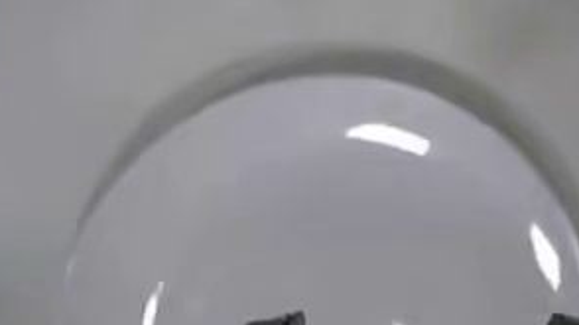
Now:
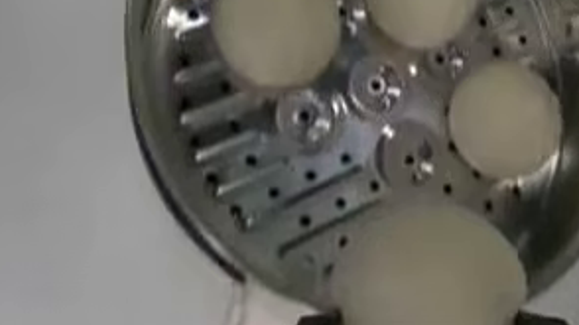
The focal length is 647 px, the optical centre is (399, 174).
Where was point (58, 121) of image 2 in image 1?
out of view
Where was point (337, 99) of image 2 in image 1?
out of view
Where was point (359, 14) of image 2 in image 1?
out of view
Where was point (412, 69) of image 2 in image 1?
out of view
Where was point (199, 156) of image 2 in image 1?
out of view
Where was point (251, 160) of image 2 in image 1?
out of view
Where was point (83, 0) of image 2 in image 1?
out of view
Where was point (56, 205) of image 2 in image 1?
out of view
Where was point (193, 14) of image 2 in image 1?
out of view
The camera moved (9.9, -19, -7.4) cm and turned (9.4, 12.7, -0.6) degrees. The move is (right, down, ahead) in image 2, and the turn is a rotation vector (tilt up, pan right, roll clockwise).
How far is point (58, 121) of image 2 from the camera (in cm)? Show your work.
Same point in image 1: out of view, so can't triangulate
Depth by eye ≈ 47.9 cm
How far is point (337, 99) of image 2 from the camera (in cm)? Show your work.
Same point in image 1: out of view, so can't triangulate
Depth by eye ≈ 40.2 cm
